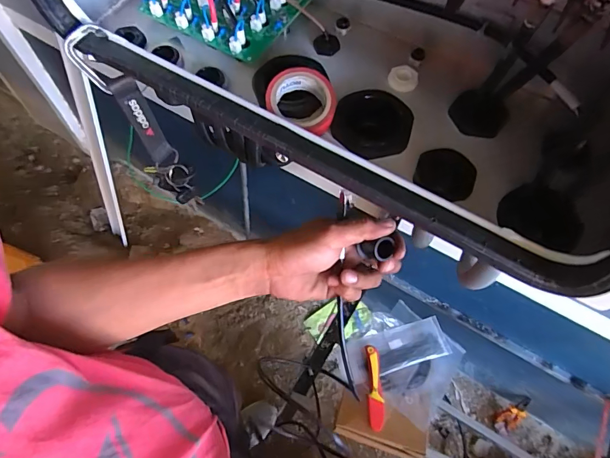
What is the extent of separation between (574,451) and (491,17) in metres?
1.648

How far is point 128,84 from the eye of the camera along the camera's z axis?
0.326 meters

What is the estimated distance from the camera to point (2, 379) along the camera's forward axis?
9.04 inches

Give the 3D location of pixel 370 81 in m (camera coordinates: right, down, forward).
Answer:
(0.054, -0.122, 0.330)

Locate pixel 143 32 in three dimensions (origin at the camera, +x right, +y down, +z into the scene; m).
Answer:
(-0.142, -0.172, 0.351)

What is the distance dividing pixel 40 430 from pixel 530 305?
3.097ft

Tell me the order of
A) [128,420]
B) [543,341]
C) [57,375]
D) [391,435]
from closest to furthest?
[57,375] < [128,420] < [391,435] < [543,341]

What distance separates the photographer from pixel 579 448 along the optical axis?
1.385 metres

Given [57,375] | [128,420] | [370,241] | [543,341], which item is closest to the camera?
[57,375]

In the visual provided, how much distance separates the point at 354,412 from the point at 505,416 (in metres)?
0.829

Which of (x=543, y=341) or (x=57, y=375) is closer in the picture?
(x=57, y=375)

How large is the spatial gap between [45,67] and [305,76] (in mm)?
1486

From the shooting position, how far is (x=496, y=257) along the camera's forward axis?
226mm

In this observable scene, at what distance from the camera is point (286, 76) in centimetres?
29.4

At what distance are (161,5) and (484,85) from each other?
0.898ft

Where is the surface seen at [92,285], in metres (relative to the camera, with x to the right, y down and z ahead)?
(-0.206, 0.055, 0.389)

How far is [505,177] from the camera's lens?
29.6cm

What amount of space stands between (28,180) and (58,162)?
149 millimetres

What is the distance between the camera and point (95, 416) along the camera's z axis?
0.291 metres

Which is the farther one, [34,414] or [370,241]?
[370,241]

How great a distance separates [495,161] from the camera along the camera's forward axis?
0.986 ft

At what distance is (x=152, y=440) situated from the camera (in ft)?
1.077

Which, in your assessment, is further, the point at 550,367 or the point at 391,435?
the point at 550,367
